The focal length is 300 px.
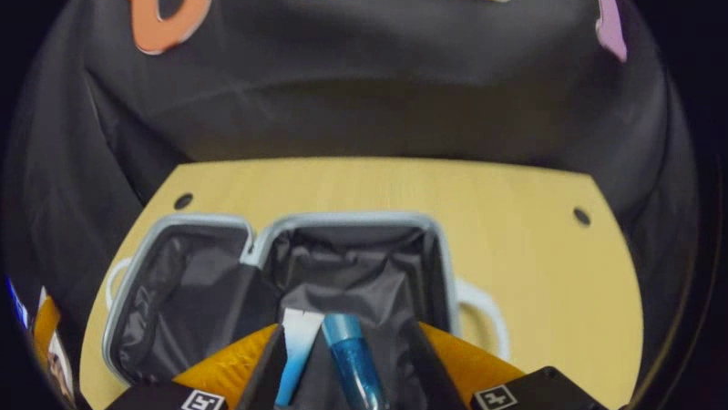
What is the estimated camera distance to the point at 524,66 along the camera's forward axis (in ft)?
1.56

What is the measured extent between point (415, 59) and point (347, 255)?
0.43 metres

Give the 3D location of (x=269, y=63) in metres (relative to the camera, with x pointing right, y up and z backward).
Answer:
(-0.167, 0.305, -0.482)

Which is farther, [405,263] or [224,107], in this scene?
[224,107]

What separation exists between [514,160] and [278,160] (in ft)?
1.85

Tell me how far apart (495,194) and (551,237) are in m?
0.14

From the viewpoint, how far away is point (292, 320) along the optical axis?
1.027 ft

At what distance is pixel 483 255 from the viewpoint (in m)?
0.43

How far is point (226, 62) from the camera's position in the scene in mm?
447

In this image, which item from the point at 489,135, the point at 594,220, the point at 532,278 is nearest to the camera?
the point at 532,278

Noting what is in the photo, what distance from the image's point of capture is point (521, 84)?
1.682 feet

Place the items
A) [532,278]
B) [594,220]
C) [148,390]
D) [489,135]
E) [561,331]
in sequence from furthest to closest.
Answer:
[489,135], [594,220], [532,278], [561,331], [148,390]

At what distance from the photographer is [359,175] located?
593 millimetres

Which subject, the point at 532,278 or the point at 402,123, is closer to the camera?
the point at 532,278

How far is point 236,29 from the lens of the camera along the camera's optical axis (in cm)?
40.8

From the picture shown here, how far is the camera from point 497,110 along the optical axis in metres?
0.57

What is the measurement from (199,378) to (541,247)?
0.50 meters

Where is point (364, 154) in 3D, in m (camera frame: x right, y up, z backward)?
(0.002, 0.131, -0.670)

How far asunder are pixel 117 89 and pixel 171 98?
0.394ft

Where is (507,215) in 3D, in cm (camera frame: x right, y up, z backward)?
(25.6, -1.5, -49.3)

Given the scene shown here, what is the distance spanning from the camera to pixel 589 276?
38.2 cm

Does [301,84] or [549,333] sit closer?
[549,333]

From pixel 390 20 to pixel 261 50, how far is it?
237 mm
